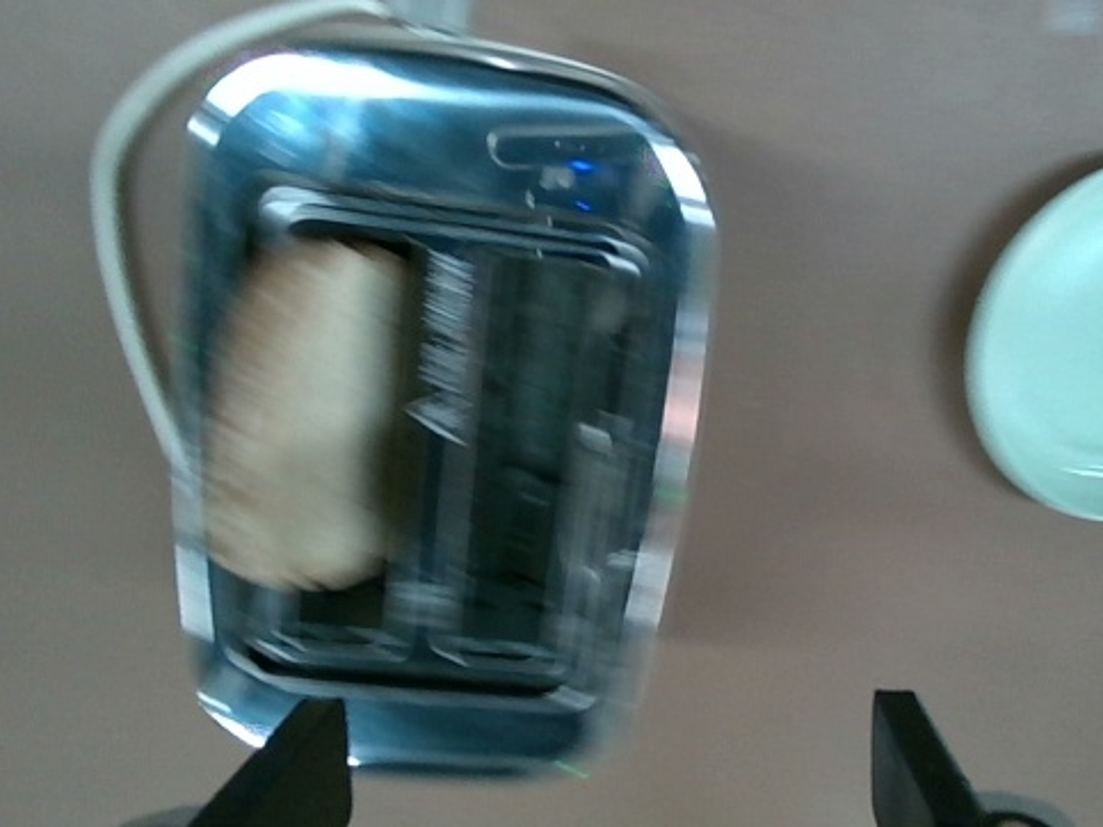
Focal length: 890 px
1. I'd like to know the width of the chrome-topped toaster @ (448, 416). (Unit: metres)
0.159 m
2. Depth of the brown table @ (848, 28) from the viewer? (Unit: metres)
0.418 m
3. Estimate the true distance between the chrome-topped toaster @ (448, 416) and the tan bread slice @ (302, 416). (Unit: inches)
1.8 in
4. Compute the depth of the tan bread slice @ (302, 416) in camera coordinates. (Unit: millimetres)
242 mm
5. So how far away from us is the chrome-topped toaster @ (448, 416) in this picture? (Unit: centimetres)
27.5 cm
